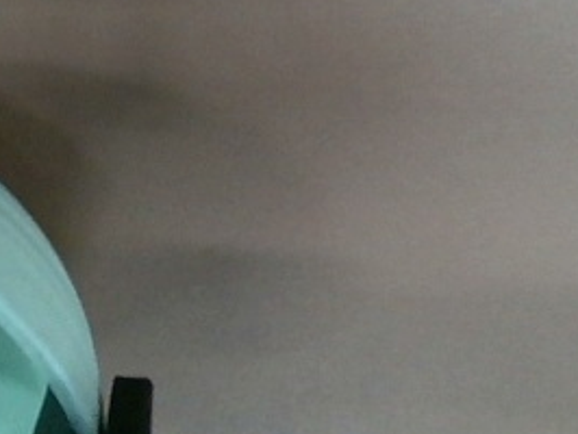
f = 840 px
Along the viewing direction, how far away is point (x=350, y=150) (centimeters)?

17.2cm.

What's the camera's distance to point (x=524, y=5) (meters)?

0.157m.

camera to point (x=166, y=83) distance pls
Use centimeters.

16.3cm.

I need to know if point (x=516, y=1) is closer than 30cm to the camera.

Yep.

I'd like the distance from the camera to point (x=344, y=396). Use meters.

0.203m.

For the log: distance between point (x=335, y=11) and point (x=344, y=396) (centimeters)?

9.2cm.

